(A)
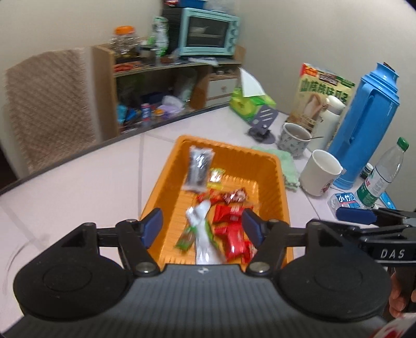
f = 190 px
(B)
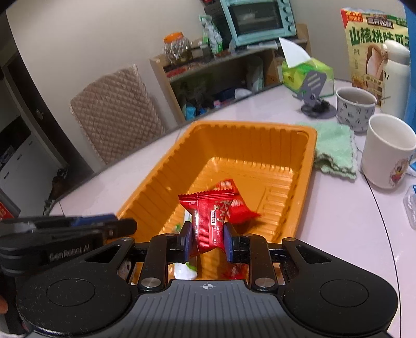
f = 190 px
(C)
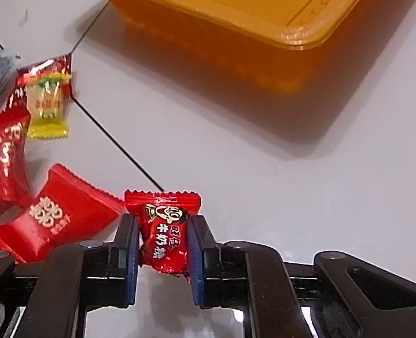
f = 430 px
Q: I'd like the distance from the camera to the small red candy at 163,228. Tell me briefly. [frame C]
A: 0.140 m.
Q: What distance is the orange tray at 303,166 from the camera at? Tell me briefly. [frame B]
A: Looks like 0.202 m.
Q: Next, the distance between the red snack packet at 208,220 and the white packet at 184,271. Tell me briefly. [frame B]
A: My estimate is 0.101 m.
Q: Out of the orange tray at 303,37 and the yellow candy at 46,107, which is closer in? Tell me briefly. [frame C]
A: The orange tray is nearer.
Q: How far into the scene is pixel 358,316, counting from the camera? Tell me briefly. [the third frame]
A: Depth: 0.069 m.
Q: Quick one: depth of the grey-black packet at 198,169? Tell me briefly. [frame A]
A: Somewhere near 0.370 m.
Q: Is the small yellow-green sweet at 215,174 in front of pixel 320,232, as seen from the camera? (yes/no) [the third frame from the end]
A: no
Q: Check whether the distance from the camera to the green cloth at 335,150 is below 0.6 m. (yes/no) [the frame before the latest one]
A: yes
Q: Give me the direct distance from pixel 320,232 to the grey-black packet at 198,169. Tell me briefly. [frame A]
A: About 0.300 m, straight-line.
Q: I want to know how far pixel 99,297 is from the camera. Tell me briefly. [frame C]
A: Roughly 0.091 m.
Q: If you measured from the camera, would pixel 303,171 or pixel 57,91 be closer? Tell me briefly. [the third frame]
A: Pixel 303,171 is closest.
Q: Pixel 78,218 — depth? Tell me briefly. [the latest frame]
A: 0.211 m, roughly.
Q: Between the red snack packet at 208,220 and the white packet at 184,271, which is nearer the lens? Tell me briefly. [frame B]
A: The red snack packet, it seems.
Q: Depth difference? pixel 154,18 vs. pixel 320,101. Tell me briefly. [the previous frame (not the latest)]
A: Pixel 154,18 is farther by 0.456 m.
